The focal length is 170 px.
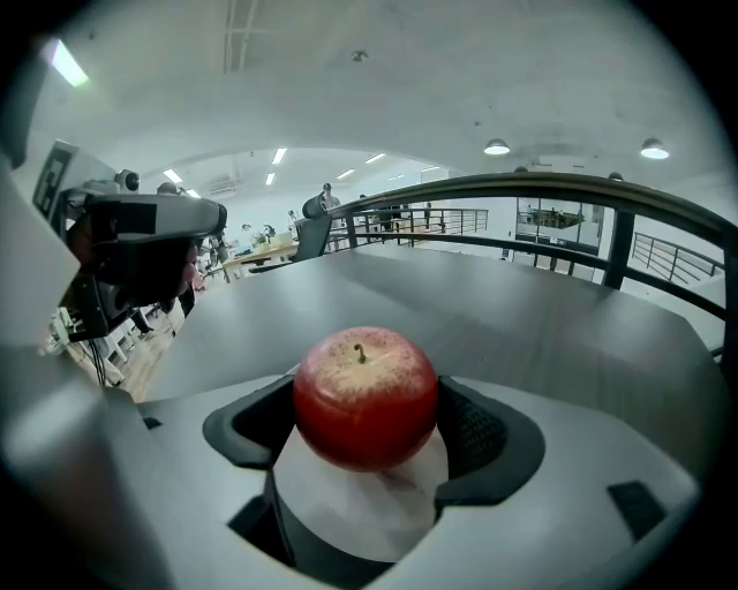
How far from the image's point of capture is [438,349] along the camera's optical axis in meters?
0.195

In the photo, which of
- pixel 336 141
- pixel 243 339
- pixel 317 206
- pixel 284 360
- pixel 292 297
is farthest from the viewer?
pixel 336 141

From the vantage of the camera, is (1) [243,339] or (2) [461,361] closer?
(2) [461,361]

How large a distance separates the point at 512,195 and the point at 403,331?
57.4 centimetres

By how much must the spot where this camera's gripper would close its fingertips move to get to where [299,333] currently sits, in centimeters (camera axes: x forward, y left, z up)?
(14.8, 9.8, -1.1)

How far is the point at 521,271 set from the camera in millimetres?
375

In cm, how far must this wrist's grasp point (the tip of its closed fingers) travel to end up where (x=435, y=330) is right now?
15.8

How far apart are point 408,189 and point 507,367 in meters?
0.803

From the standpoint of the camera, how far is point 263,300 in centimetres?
38.6

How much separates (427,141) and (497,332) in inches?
186.03

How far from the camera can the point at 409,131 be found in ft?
9.212

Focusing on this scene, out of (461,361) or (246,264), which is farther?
(246,264)

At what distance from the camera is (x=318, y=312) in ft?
1.015

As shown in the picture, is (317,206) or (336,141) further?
(336,141)

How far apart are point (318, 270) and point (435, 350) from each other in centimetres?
46.9

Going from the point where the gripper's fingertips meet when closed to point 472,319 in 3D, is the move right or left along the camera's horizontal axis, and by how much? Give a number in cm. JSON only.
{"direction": "right", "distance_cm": 16.3}

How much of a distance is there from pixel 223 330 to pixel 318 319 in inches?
7.90

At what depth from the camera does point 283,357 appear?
208 millimetres

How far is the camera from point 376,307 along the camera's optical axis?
306mm

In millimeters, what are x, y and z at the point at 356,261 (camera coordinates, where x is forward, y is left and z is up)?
(620, 38, 112)

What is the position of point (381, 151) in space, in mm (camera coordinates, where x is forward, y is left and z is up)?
(2870, -268, 2766)

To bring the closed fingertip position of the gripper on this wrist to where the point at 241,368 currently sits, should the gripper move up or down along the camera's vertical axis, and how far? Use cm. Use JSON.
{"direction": "down", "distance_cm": 4.8}

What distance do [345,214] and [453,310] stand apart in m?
1.235

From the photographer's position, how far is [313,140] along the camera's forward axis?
215.6cm

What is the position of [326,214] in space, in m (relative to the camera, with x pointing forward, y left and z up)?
(1.182, 0.294, 0.560)

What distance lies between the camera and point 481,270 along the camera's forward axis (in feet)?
1.355

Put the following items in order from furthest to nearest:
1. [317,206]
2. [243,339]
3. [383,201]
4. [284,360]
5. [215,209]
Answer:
[317,206], [383,201], [243,339], [284,360], [215,209]
